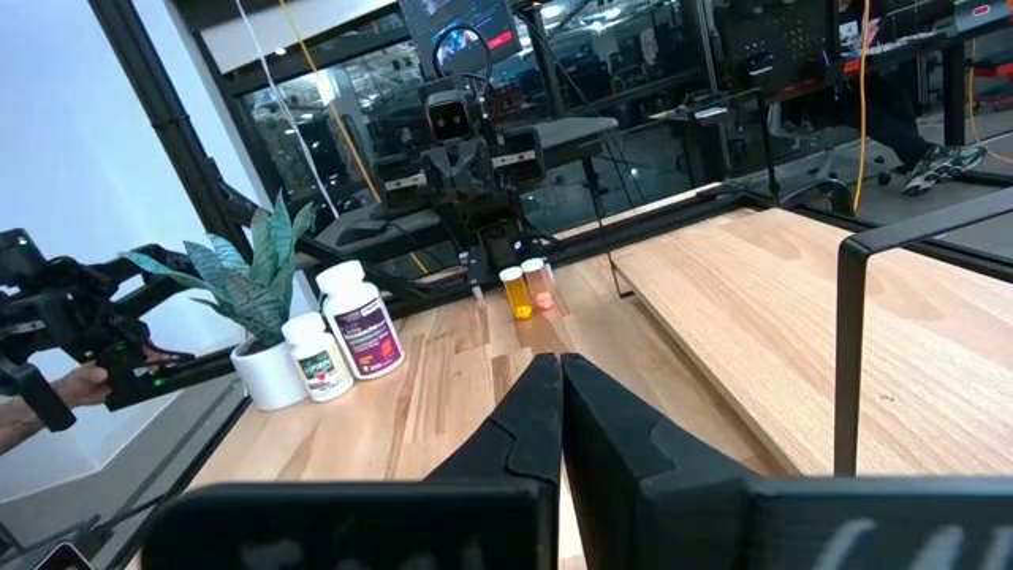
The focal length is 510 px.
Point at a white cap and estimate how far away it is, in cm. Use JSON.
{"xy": [345, 274], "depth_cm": 56.8}
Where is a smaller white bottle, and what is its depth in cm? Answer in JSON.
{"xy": [314, 350], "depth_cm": 55.7}
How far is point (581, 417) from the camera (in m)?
0.081
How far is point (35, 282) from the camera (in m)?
0.686
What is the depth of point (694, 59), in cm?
346.7
